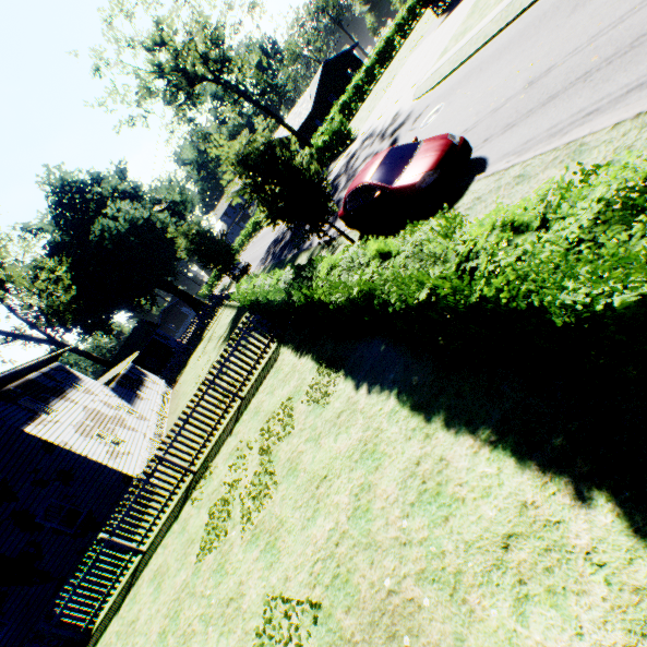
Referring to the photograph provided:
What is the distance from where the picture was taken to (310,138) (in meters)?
55.4

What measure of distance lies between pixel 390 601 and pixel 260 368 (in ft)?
33.6

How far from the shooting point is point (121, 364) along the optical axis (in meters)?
30.4

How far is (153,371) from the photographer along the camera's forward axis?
40259mm

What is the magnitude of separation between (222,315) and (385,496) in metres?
32.2

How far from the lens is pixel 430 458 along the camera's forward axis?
15.6 ft

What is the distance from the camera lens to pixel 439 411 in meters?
5.08

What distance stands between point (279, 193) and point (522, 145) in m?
6.44

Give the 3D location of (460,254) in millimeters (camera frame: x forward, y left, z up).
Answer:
(3966, -1552, 780)

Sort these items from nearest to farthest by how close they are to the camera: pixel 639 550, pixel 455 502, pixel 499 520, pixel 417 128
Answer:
pixel 639 550, pixel 499 520, pixel 455 502, pixel 417 128

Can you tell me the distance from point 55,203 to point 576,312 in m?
60.9

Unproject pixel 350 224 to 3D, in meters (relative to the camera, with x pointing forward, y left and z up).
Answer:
(12.01, -0.93, 3.43)

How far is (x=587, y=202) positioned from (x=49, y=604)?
22.5 meters

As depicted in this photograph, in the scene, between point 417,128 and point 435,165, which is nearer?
point 435,165

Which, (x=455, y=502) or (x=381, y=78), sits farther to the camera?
(x=381, y=78)

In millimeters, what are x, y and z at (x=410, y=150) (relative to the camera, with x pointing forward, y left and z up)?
(9442, -2354, 4699)

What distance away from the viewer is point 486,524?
371 centimetres

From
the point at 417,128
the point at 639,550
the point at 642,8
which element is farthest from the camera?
the point at 417,128

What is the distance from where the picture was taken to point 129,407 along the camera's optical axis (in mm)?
22798

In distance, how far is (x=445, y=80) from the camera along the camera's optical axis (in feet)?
51.8

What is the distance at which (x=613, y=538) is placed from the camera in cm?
286

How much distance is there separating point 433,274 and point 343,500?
3896mm
